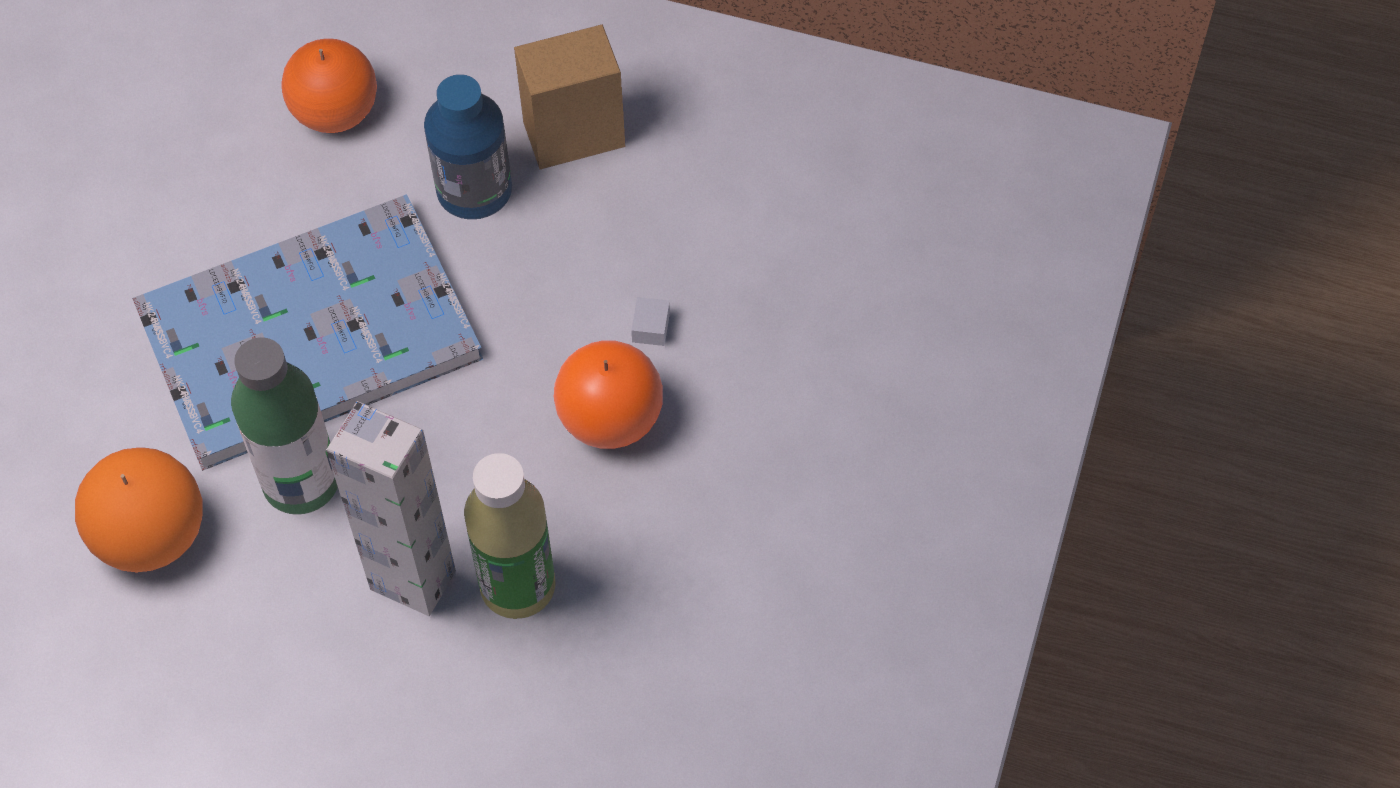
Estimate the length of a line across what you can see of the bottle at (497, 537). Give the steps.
Physical size: about 4.7 cm
Endpoints: (470, 543), (547, 528)
Size in pixels = sqrt((547 - 470)^2 + (543 - 528)^2) = 78 px
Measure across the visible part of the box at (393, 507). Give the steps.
Physical size: about 5.7 cm
Endpoints: (349, 522), (437, 494)
Size in pixels = sqrt((437 - 349)^2 + (522 - 494)^2) = 92 px
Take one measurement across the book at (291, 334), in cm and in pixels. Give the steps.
Physical size: about 20.2 cm
Endpoints: (167, 384), (445, 274)
Size in pixels = sqrt((445 - 167)^2 + (384 - 274)^2) = 299 px
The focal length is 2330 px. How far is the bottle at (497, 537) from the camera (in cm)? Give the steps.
Depth = focal length * physical size / size in pixels = 2330 * 4.7 / 78 = 140.4 cm
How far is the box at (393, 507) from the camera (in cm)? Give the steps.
Depth = focal length * physical size / size in pixels = 2330 * 5.7 / 92 = 144.4 cm
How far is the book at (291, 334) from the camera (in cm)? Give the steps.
Depth = focal length * physical size / size in pixels = 2330 * 20.2 / 299 = 157.4 cm
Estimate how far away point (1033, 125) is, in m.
1.69
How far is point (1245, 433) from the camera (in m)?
2.26
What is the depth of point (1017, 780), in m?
2.09
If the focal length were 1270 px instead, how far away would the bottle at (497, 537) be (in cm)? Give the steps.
Depth = focal length * physical size / size in pixels = 1270 * 4.7 / 78 = 76.5 cm
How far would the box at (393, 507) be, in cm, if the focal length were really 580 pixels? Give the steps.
Depth = focal length * physical size / size in pixels = 580 * 5.7 / 92 = 35.9 cm
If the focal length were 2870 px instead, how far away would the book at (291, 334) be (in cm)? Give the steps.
Depth = focal length * physical size / size in pixels = 2870 * 20.2 / 299 = 193.9 cm
